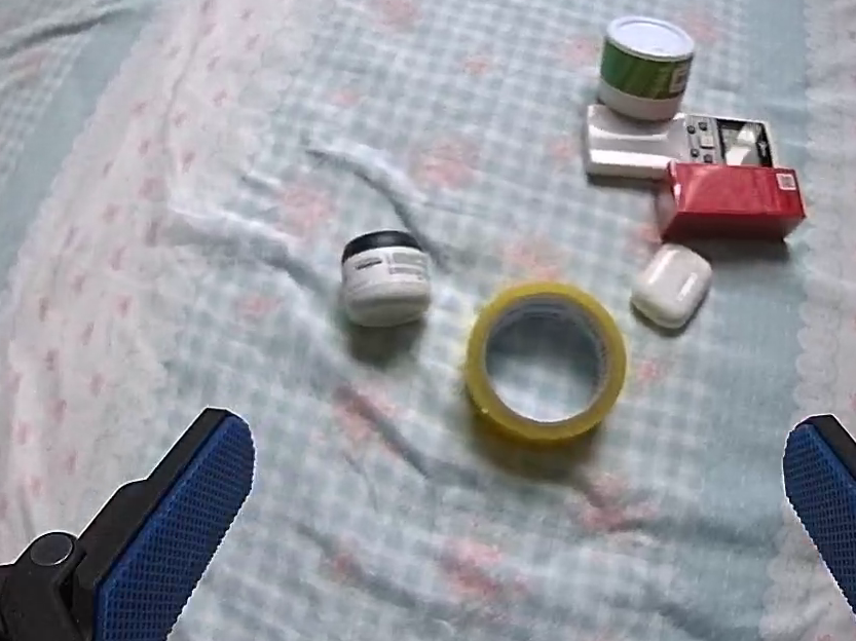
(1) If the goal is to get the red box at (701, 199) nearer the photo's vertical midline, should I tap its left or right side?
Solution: right
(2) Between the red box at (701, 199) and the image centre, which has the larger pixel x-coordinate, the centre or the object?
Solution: the object
